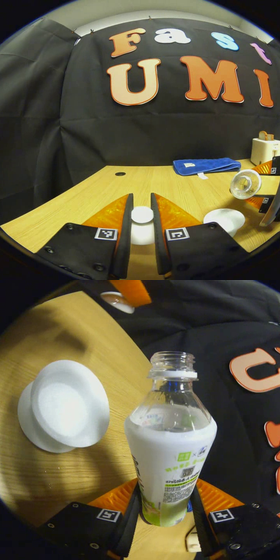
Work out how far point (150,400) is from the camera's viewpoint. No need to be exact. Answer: ~73 mm
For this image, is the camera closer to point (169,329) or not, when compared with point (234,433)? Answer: No
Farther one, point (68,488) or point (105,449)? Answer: Point (105,449)
